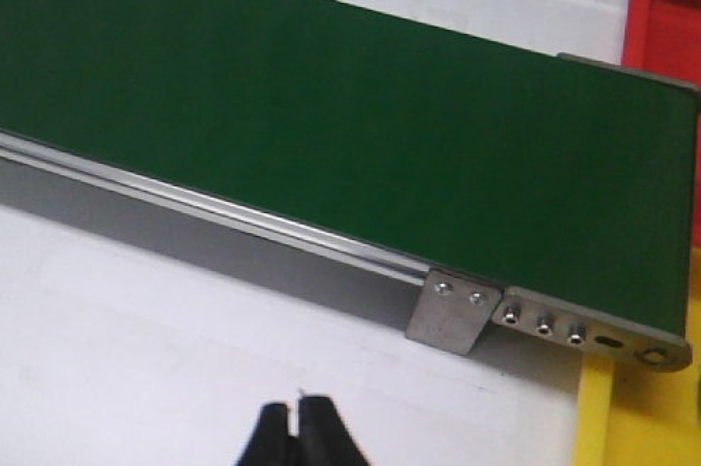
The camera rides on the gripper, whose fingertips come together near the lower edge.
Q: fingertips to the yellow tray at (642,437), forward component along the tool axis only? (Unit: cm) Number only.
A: 19.4
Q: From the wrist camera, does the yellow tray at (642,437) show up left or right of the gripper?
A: right
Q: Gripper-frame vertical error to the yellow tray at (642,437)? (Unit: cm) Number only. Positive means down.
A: 12.7
